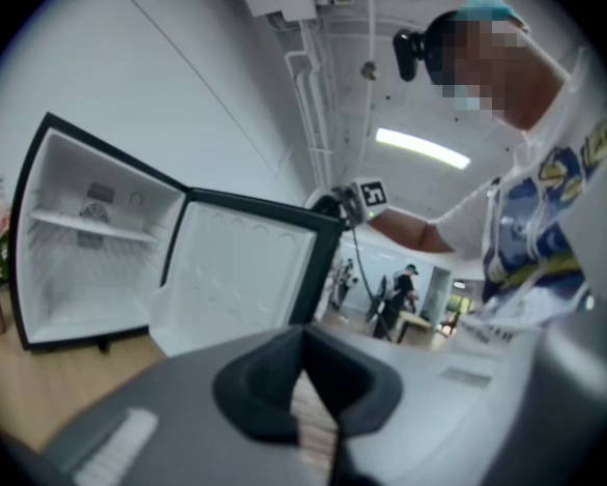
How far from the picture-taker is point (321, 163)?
2.48m

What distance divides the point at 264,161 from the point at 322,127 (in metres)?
0.84

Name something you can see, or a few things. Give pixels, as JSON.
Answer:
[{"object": "open fridge", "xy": [82, 262]}]

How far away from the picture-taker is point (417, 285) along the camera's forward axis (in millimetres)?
3735

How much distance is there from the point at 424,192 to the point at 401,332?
306.5cm

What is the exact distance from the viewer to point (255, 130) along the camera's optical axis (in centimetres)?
144.8

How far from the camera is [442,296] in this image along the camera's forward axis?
3361 millimetres

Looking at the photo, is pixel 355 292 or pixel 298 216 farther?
pixel 355 292

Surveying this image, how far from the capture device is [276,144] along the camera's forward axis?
189.5 centimetres

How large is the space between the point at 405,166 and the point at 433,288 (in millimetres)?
3398

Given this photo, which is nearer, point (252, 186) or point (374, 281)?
point (252, 186)

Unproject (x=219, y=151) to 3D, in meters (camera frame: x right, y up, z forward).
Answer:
(-0.717, 0.791, 1.144)

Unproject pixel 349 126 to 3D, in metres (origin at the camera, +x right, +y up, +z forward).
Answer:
(0.840, 2.116, 2.439)

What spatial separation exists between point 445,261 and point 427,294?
109.1 centimetres

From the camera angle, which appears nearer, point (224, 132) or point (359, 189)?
point (359, 189)

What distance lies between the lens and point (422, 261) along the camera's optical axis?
3.85m

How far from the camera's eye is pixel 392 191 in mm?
3619

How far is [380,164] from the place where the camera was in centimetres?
297.3
